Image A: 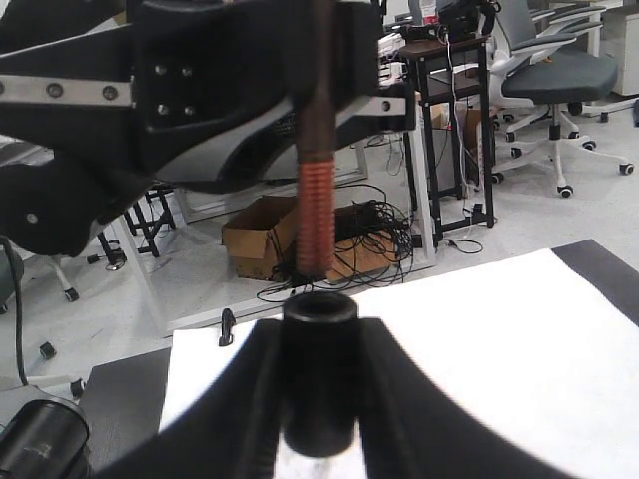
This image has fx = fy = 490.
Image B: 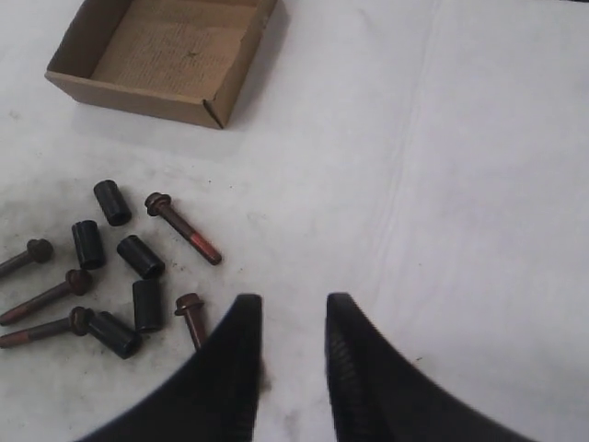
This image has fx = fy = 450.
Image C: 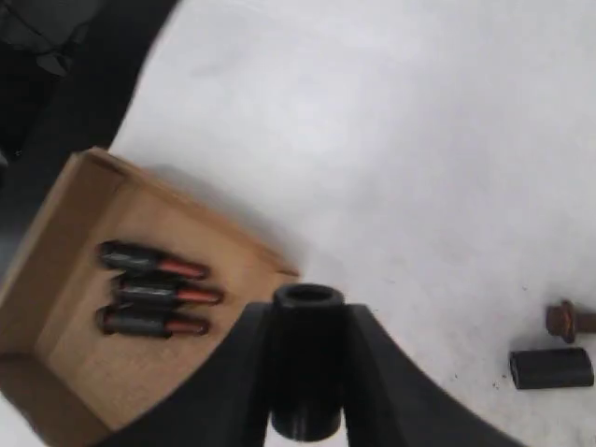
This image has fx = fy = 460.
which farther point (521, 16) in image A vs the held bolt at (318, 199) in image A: point (521, 16) in image A
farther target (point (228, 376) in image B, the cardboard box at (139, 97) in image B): the cardboard box at (139, 97) in image B
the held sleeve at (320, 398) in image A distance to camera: 10.6 cm
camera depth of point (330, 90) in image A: 10.7 cm
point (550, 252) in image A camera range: 77.0 cm
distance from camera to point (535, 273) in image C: 27.7 cm
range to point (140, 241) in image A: 282.6 cm
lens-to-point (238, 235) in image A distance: 217.8 cm
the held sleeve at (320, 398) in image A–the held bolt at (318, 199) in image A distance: 4.3 cm
